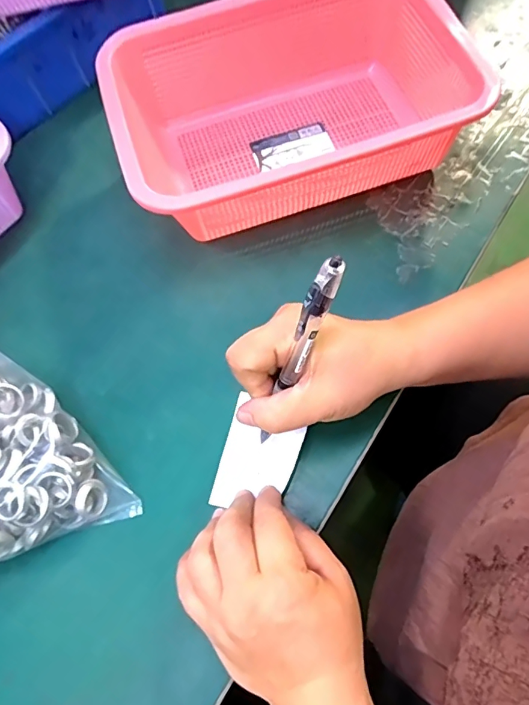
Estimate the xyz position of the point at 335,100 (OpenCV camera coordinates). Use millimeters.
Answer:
(66, -228, 438)

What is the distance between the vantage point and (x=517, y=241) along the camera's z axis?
1069mm

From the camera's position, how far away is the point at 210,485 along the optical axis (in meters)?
0.308

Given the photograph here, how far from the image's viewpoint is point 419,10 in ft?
1.235

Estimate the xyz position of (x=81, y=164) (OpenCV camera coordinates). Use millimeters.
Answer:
(-159, -164, 438)

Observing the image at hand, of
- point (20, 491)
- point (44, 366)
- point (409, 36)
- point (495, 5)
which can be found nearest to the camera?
point (20, 491)

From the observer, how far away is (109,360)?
0.353 m

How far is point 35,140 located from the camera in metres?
0.473

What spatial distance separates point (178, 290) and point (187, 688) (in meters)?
0.261

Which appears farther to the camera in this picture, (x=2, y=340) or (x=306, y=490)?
(x=2, y=340)

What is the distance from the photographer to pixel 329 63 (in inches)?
17.65

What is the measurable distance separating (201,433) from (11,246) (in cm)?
23.1

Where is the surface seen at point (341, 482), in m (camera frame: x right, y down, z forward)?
(0.050, 0.084, 0.294)

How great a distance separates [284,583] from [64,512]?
15.8 cm

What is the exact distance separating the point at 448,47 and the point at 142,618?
0.445 m

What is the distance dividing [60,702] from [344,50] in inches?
21.02

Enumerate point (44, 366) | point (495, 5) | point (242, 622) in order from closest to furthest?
1. point (242, 622)
2. point (44, 366)
3. point (495, 5)

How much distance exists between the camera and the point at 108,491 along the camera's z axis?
1.005 feet

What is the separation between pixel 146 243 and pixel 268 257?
0.318ft

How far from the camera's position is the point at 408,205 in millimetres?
379

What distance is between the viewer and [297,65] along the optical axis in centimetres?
45.0

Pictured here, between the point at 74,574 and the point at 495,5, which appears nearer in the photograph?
the point at 74,574

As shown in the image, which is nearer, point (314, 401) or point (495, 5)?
point (314, 401)
